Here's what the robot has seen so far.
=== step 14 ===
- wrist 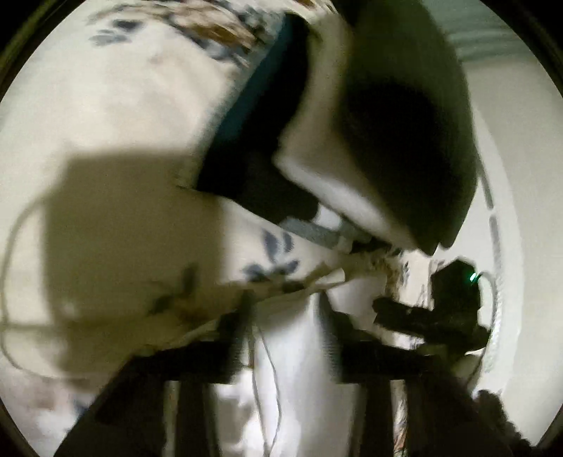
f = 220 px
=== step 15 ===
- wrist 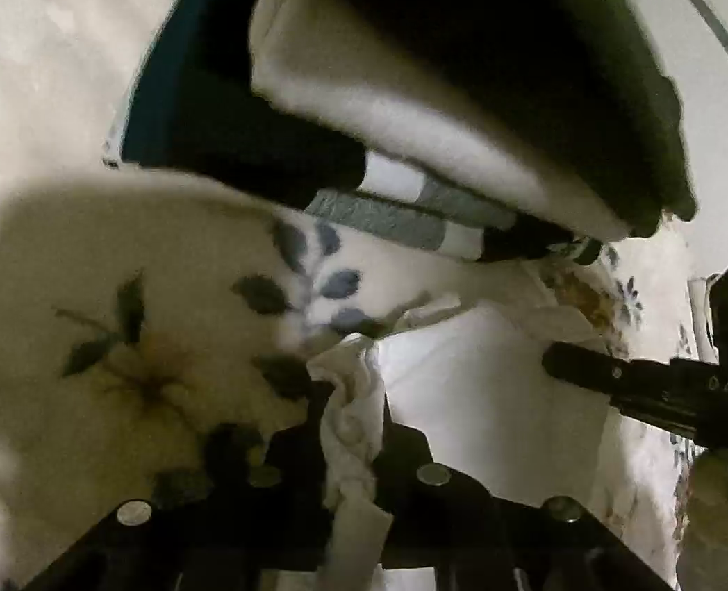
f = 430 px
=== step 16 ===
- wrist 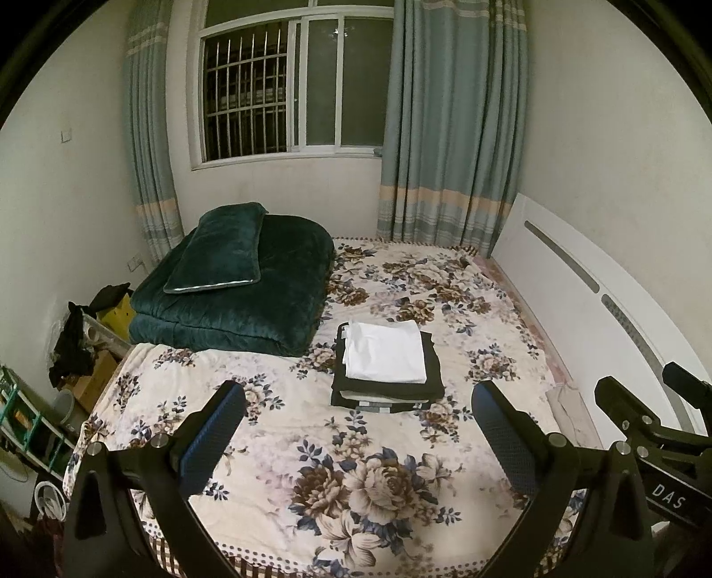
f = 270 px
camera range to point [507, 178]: 1.55 m
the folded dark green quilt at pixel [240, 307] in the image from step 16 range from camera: 0.94 m
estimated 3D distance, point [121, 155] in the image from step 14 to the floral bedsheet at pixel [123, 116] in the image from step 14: 0.03 m
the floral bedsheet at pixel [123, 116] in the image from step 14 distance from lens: 0.09 m
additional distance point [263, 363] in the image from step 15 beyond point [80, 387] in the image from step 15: 0.04 m
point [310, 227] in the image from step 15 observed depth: 0.20 m
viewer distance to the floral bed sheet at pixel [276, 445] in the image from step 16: 0.68 m
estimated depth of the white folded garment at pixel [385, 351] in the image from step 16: 0.79 m
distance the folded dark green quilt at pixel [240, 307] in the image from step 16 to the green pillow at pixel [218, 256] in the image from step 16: 0.27 m
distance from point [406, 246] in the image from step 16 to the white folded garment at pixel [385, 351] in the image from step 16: 1.04 m
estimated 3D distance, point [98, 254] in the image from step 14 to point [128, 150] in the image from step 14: 0.07 m
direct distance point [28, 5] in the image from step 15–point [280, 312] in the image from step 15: 0.21 m
